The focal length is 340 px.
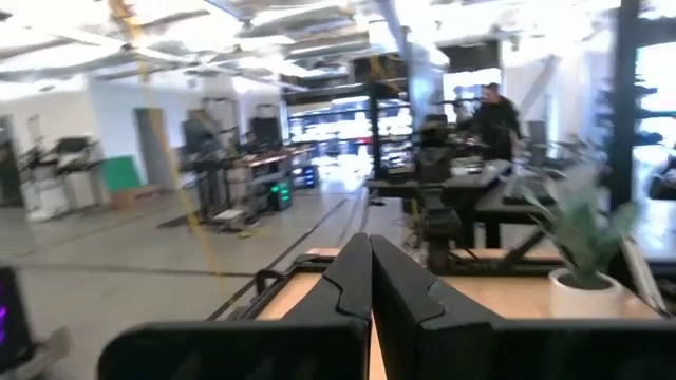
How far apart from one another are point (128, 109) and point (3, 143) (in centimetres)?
170.9

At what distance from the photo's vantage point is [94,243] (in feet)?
14.320

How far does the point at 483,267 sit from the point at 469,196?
16.28 inches

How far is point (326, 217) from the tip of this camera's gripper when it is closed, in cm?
441.3

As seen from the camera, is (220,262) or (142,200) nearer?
(220,262)

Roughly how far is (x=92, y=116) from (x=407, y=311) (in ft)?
21.922

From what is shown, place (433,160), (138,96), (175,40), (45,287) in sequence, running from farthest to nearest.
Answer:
1. (138,96)
2. (175,40)
3. (45,287)
4. (433,160)

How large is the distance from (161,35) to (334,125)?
2817 millimetres

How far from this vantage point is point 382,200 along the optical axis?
1370 millimetres

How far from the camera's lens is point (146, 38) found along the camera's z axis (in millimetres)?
4879

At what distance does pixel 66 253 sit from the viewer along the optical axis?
13.194 feet

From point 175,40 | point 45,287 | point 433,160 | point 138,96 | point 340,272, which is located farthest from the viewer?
point 138,96

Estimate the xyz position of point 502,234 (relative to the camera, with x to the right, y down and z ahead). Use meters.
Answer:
(0.530, 0.135, 1.119)

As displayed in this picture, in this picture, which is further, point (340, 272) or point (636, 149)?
point (636, 149)

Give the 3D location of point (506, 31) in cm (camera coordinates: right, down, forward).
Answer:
(222.5, -218.7, 455.6)

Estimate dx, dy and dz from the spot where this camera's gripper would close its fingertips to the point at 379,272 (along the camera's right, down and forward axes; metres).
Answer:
(0.000, 0.001, -0.025)

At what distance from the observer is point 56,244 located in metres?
4.343

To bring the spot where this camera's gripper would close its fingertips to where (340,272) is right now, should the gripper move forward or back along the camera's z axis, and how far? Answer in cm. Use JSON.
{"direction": "back", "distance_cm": 3.2}

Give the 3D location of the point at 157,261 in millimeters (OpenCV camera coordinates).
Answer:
(-1909, 704, 3544)

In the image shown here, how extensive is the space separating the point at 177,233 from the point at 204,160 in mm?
1043

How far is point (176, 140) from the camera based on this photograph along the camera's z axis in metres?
5.544

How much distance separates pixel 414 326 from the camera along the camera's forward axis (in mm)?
63

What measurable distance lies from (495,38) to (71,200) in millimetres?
6797

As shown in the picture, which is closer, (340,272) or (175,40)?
(340,272)

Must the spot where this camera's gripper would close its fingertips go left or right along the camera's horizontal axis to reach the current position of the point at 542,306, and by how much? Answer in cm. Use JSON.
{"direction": "right", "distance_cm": 36.9}

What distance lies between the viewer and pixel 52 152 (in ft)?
17.061

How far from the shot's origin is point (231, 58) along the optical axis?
5497mm
